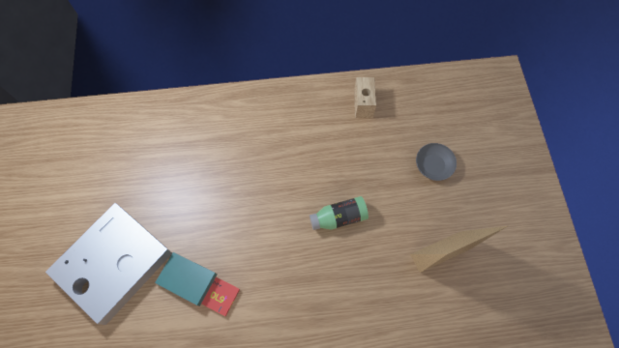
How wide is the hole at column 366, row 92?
19 millimetres
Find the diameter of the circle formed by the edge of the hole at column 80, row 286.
30 millimetres
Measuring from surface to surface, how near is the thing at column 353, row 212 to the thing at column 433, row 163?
133 millimetres
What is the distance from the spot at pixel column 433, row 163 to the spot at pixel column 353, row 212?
212 millimetres
